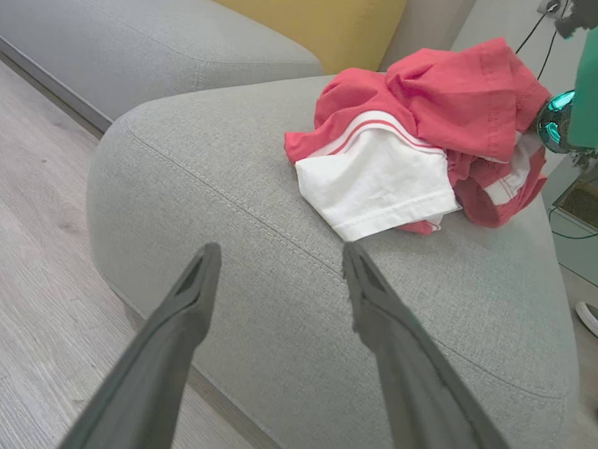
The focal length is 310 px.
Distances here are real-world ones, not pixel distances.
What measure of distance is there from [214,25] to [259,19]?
38.8cm

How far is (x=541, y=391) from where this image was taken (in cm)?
23.7

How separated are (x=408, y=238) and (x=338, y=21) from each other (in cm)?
88.3

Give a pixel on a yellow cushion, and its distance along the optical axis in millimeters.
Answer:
[318, 20], 940 millimeters

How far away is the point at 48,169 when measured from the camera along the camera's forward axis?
0.69 m

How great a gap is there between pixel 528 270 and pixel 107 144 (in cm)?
47.3

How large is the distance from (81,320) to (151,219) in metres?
0.30

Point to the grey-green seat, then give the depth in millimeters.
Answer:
(241,185), 288 millimeters

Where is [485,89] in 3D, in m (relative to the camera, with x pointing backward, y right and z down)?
(-0.242, 0.147, -0.107)

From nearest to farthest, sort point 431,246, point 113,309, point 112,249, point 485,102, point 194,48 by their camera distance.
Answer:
point 485,102 → point 431,246 → point 112,249 → point 113,309 → point 194,48

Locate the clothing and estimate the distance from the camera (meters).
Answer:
(426, 123), 0.259 meters

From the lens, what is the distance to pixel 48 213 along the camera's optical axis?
0.60 m

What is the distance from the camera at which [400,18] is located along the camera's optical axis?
102.8cm

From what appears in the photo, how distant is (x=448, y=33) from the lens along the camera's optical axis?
1.02m

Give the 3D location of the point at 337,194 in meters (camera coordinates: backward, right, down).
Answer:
(-0.260, 0.032, -0.025)

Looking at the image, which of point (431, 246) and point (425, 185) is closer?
point (425, 185)

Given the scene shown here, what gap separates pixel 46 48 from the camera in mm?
767

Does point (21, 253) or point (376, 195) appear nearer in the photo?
point (376, 195)

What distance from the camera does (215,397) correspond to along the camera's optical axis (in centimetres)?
46.2

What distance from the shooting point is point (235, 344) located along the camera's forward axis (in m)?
0.31
